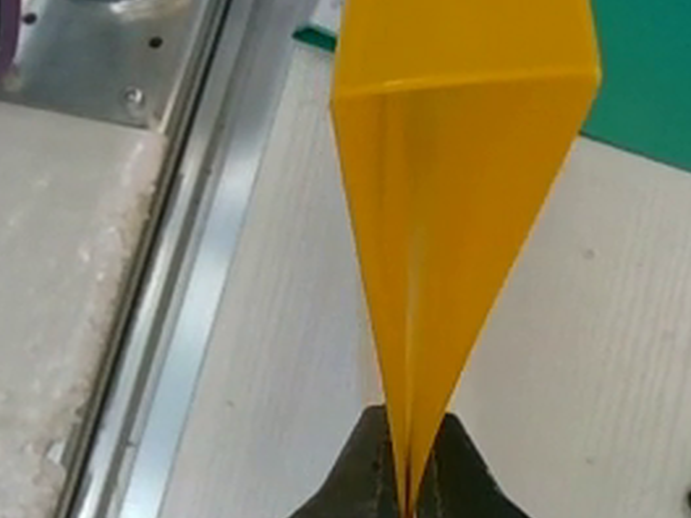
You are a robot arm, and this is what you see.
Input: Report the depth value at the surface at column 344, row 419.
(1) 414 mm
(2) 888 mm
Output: 1
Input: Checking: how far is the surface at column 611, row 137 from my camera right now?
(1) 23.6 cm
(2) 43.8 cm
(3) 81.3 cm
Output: 2
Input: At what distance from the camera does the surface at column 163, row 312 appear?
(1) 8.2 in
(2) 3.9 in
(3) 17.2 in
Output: 3
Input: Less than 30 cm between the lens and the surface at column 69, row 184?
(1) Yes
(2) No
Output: 2
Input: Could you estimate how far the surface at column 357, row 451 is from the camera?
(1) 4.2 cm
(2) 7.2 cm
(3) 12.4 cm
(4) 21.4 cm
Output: 3
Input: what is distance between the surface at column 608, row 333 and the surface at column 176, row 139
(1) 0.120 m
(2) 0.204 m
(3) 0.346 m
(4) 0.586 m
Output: 2
